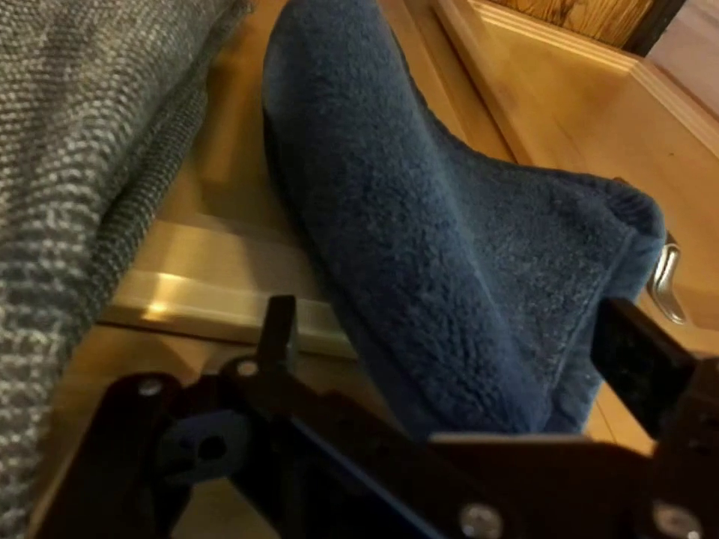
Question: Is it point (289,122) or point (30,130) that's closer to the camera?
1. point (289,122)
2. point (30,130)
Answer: 2

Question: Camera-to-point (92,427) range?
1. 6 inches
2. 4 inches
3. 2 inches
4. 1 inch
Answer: 2

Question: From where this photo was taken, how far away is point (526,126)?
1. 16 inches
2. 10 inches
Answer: 1

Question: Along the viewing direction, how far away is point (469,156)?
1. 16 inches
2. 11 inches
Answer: 2

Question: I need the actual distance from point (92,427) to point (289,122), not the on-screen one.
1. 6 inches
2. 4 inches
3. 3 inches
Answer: 1

